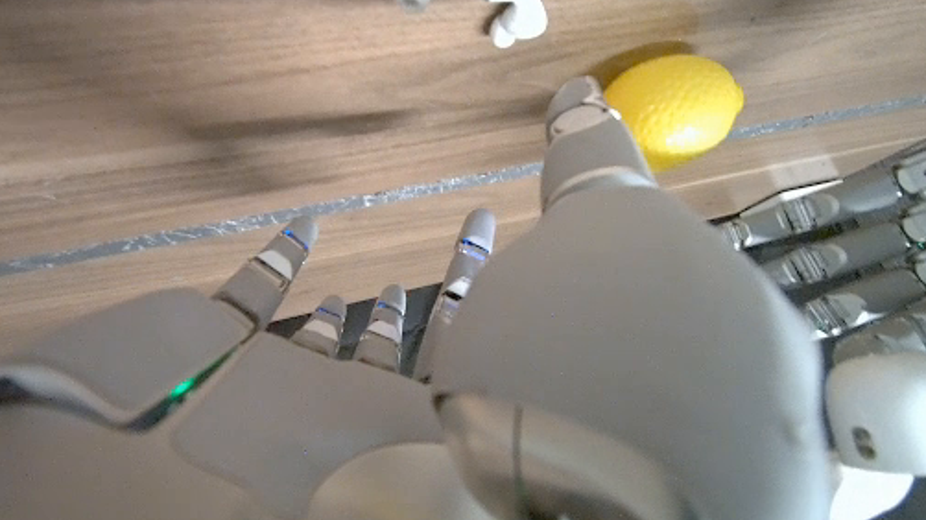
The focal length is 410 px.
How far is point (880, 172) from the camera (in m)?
0.206
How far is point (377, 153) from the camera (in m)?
0.243
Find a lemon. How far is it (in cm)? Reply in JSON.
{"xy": [677, 96], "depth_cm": 20.8}
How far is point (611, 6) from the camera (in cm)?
18.8
